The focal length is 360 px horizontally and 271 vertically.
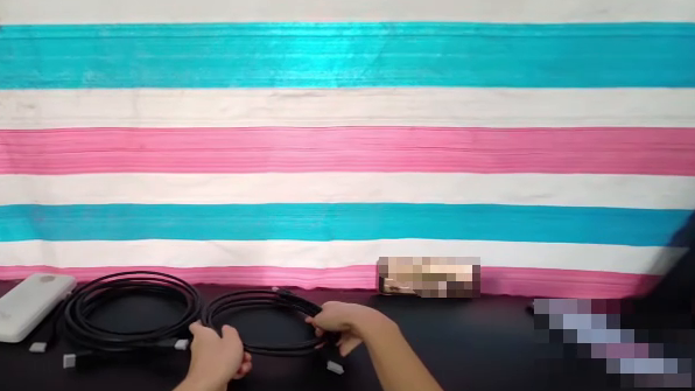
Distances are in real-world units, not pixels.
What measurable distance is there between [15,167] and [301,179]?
35.9 cm

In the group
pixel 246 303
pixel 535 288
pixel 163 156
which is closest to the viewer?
pixel 163 156

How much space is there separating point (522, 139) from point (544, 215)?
5.97 inches

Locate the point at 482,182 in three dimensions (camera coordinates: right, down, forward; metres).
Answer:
(0.159, -0.017, 0.566)

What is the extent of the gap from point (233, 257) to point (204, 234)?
0.066m

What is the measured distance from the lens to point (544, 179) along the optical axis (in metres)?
0.590

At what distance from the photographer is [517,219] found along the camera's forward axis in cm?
61.6

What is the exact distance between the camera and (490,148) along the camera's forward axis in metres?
0.546

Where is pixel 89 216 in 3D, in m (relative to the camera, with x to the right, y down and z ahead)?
(-0.331, 0.027, 0.408)

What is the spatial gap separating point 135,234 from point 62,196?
11.4cm

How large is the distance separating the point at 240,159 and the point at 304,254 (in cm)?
20.6

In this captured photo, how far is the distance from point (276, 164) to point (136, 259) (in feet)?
0.906

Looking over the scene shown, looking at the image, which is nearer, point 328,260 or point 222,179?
point 222,179

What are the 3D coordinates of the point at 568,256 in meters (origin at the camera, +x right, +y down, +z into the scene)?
(0.300, 0.124, 0.665)

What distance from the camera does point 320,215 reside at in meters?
0.522

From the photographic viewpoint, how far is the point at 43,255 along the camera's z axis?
41.4 centimetres

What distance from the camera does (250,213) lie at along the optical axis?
0.487m

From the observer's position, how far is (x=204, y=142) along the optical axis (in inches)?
16.72

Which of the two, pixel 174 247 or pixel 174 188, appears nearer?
pixel 174 188

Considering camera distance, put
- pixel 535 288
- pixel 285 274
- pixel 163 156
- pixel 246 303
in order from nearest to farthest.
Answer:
1. pixel 163 156
2. pixel 246 303
3. pixel 285 274
4. pixel 535 288

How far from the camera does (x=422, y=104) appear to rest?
0.487m

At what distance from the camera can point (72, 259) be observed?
43.5cm

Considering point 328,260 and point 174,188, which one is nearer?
point 174,188
